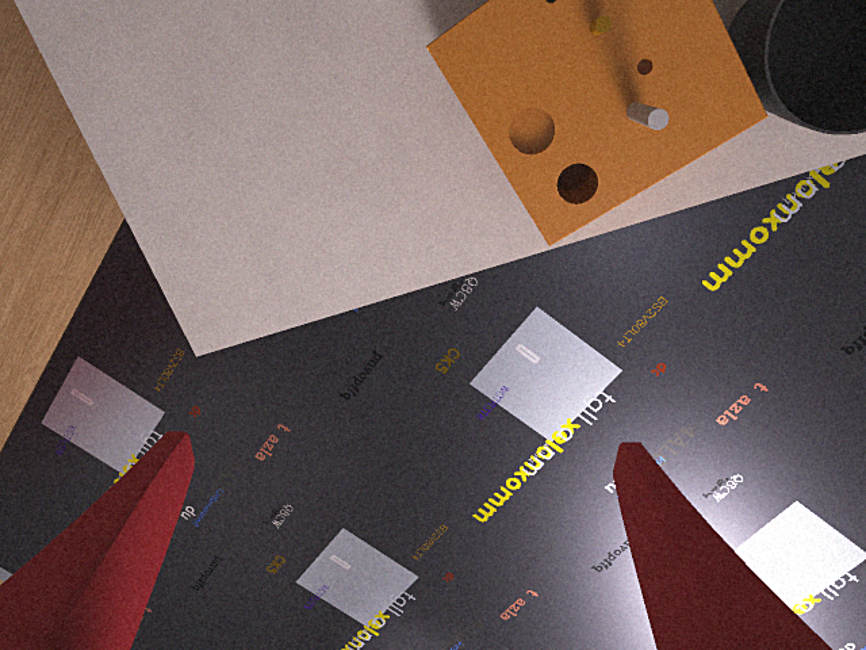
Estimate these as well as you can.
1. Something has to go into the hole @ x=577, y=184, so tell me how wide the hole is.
Approximately 0.02 m
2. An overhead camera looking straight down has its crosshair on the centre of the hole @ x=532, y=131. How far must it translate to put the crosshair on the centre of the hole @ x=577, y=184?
Approximately 0.03 m
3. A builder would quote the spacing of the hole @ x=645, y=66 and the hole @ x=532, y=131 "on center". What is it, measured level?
Approximately 0.05 m
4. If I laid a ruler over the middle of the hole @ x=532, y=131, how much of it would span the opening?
Approximately 0.02 m
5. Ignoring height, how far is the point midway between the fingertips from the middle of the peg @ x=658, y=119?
Approximately 0.09 m
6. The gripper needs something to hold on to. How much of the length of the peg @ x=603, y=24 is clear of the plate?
Approximately 0.02 m
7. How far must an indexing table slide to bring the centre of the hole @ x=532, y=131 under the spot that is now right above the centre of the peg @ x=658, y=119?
Approximately 0.04 m
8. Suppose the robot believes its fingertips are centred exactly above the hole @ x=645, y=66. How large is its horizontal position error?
Approximately 0.10 m
